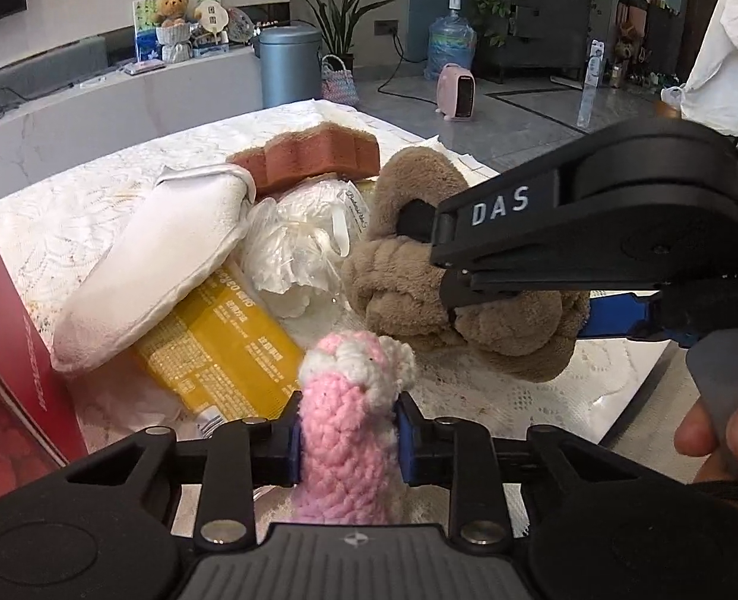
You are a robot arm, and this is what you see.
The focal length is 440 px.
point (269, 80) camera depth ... 1.45 m
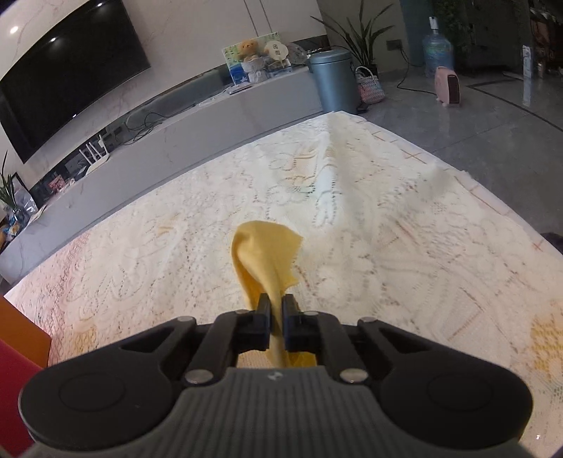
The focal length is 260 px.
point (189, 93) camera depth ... 1.40 m
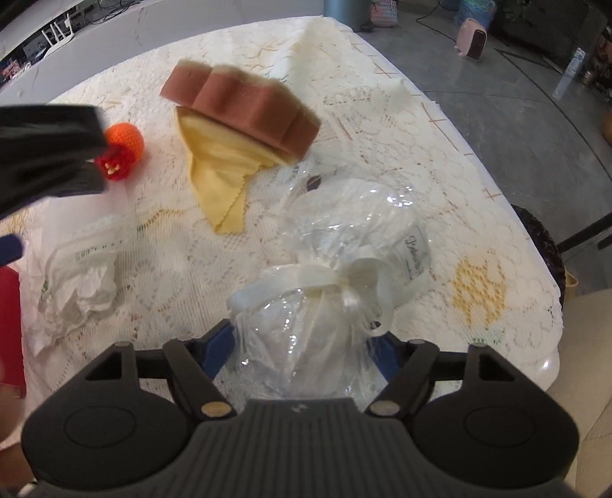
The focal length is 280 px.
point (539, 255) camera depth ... 0.19 m
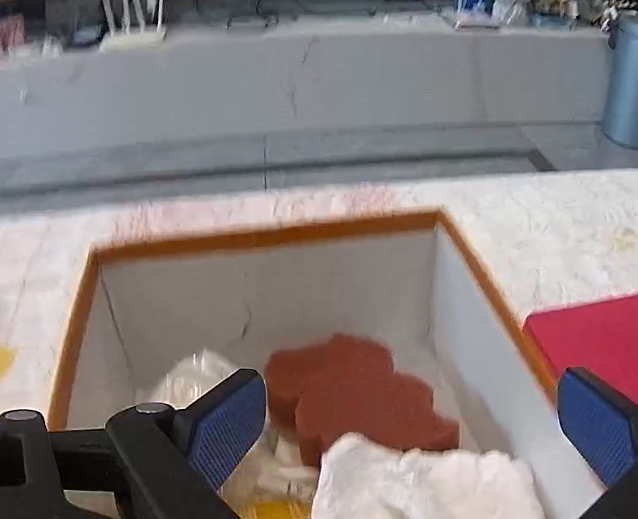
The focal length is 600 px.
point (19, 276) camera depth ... 0.48 m
